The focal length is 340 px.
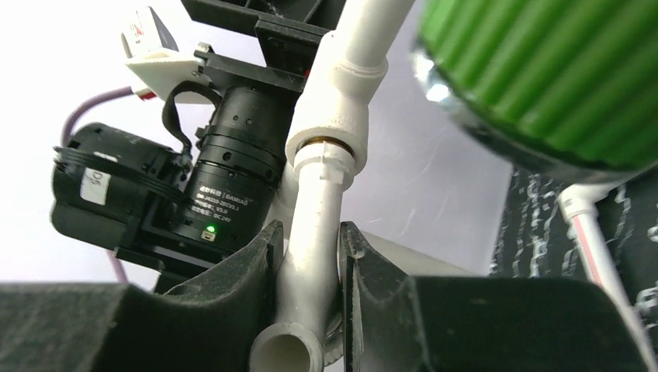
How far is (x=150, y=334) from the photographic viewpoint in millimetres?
41

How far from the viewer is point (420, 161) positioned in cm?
65.4

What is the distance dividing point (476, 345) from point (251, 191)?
0.617ft

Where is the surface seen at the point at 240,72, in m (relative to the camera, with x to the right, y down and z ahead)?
(-0.056, -0.073, 0.210)

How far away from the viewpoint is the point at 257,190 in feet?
0.689

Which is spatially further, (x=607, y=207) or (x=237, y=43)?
(x=237, y=43)

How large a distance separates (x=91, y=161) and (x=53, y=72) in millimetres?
548

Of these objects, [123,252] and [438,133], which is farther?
[438,133]

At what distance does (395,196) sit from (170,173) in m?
0.485

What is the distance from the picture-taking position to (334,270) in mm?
119

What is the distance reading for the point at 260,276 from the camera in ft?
0.284

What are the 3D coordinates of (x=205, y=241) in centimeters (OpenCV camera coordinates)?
(-7.3, 3.0, 19.6)

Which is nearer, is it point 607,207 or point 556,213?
point 607,207

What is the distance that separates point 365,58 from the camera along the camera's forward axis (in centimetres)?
14.4

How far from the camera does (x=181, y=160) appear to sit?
0.216 meters

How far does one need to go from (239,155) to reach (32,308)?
0.179m

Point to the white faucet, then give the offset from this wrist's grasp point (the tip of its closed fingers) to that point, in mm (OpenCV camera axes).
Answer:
[314,225], offset (2, -4, -24)

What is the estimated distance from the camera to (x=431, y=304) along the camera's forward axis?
33 mm
